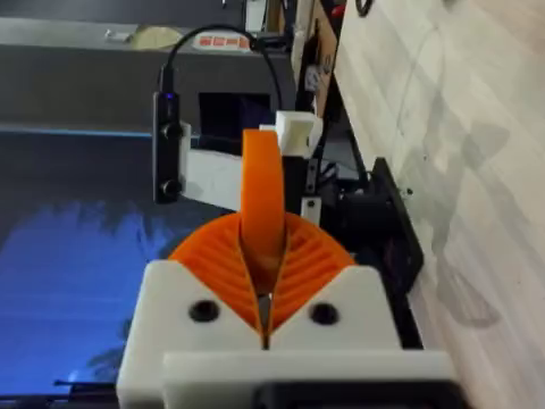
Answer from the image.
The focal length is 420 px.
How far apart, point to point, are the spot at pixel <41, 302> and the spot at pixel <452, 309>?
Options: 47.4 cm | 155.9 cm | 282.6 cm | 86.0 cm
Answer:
282.6 cm
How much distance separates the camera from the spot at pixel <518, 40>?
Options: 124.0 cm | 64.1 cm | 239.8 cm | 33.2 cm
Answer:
33.2 cm
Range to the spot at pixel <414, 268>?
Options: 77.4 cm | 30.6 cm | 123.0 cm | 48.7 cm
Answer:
48.7 cm
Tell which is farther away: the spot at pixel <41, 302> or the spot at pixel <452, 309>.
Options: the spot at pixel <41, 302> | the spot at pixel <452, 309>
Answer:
the spot at pixel <41, 302>
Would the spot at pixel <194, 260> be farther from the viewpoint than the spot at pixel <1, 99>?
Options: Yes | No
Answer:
No
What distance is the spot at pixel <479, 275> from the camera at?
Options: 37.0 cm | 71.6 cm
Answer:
37.0 cm
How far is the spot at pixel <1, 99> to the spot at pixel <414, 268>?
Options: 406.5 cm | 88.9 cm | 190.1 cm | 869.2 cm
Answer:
406.5 cm
